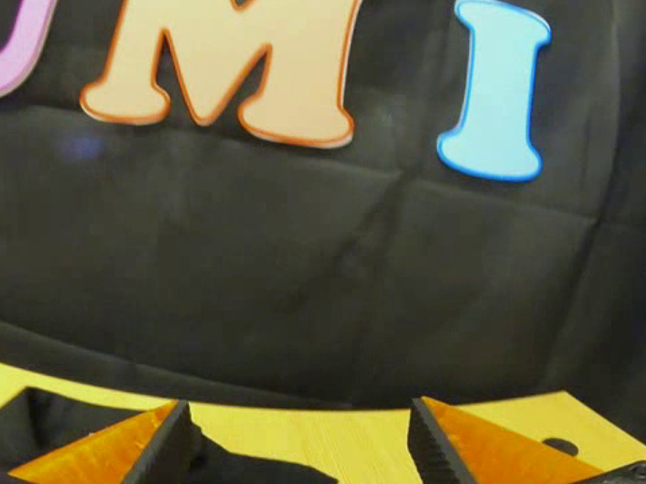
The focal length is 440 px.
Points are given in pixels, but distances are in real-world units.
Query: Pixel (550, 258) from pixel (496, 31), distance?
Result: 37.2 centimeters
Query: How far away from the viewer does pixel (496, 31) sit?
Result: 48.5 centimeters
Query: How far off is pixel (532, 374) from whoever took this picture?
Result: 60.5 centimeters
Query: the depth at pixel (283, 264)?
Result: 51.3 centimeters
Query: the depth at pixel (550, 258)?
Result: 56.0 centimeters
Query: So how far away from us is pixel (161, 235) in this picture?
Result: 49.4 centimeters
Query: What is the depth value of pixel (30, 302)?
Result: 48.3 centimeters
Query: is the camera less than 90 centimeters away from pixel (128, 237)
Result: yes
